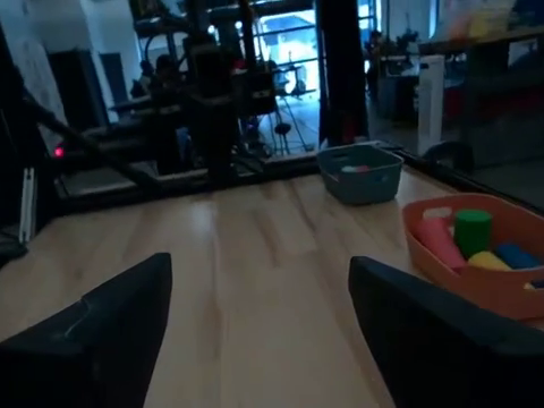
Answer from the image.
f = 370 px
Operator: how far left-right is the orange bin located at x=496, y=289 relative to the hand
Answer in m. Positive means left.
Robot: -0.200
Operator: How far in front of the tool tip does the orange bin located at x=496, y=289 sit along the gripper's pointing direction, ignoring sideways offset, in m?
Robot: 0.153
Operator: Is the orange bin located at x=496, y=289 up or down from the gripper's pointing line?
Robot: down
